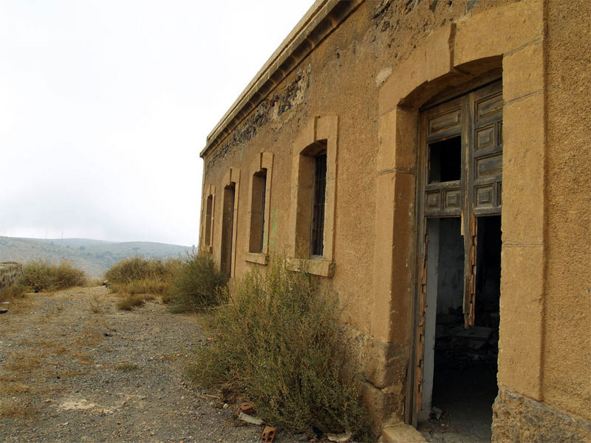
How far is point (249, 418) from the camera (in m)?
3.715
